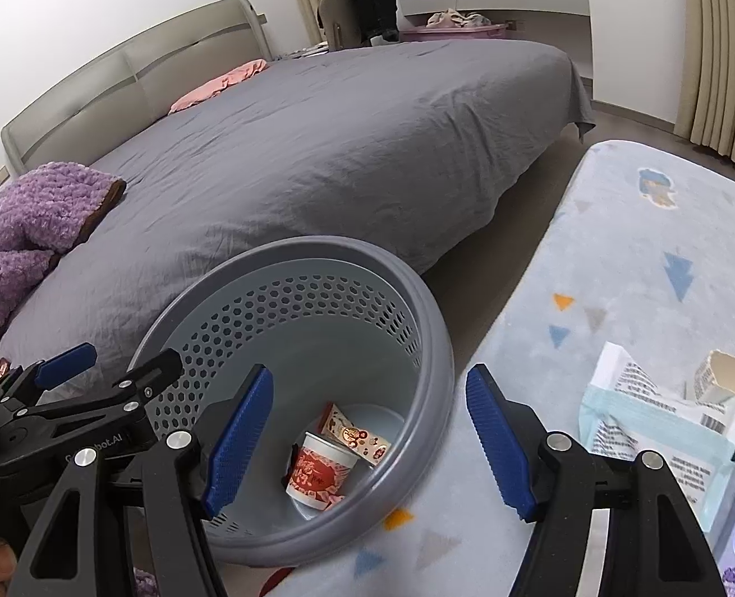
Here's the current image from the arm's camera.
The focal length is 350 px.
1. Figure out the depth difference between pixel (75, 307) and the closer pixel (391, 271)
a. 15.8 cm
b. 8.1 cm
b
2. Need depth of pixel (633, 223) from the camera.
a. 8.3 cm
b. 24.2 cm
c. 14.1 cm
b
3. Which lies at the greater depth: pixel (634, 407) or pixel (538, 164)?
a. pixel (538, 164)
b. pixel (634, 407)
a
4. Pixel (462, 1) nearer to the lens than pixel (532, 462)?
a. No
b. Yes
a
